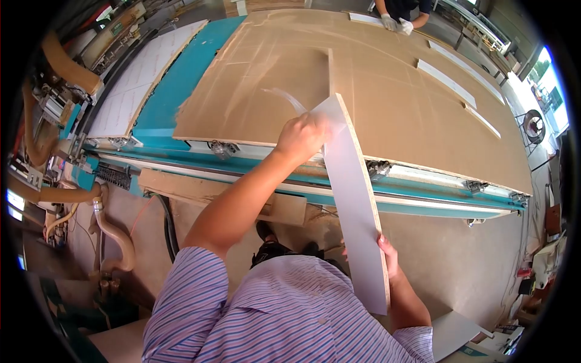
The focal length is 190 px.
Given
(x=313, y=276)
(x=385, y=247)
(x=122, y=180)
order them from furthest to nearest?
1. (x=122, y=180)
2. (x=313, y=276)
3. (x=385, y=247)

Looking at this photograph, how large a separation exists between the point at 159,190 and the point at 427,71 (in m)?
1.833

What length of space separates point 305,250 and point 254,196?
1.133m

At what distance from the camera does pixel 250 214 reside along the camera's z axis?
0.308 meters

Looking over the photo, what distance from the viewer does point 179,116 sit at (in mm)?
733

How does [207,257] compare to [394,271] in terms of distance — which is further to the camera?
[394,271]

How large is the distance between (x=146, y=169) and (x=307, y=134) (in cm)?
139.8

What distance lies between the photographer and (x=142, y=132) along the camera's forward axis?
0.772m

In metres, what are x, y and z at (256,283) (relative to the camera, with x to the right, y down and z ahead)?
(-0.061, 0.185, 0.279)

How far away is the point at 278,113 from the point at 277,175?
0.389m

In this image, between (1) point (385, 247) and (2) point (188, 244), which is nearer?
(2) point (188, 244)

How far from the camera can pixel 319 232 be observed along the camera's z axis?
129.1 centimetres

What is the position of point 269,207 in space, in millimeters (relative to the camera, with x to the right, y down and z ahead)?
(-111, 161, 939)

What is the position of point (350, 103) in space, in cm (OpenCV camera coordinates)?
(22.7, -27.8, 65.4)

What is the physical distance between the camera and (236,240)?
0.293 meters

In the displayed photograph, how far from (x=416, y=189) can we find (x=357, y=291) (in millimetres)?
584

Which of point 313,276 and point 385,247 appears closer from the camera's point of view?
point 385,247

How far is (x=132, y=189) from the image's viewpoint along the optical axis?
1.281 m

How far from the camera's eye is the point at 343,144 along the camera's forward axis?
1.151ft

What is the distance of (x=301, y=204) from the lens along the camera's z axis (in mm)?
1011

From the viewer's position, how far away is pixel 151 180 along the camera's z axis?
3.503ft

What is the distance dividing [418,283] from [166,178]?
2369mm

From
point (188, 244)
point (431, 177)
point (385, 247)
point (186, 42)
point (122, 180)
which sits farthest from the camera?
point (122, 180)
